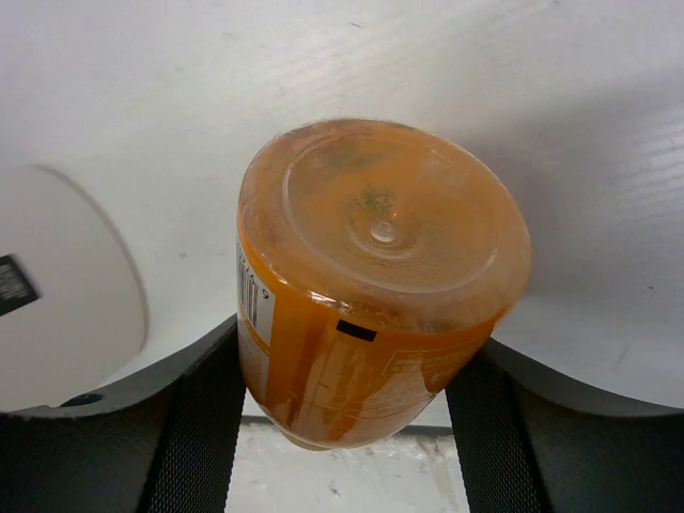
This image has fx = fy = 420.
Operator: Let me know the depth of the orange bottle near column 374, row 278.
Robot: 7.8 cm.
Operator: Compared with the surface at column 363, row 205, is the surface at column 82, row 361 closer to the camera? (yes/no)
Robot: No.
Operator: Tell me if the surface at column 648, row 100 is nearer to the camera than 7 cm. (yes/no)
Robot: No.
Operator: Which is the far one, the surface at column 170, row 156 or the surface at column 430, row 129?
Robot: The surface at column 170, row 156.
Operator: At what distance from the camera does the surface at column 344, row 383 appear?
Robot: 8.5 cm.
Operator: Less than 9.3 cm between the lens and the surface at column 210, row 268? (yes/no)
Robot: No.
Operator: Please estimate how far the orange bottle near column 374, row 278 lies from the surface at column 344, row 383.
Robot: 2.3 cm.
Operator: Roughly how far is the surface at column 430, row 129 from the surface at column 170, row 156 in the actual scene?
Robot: 13.3 cm.
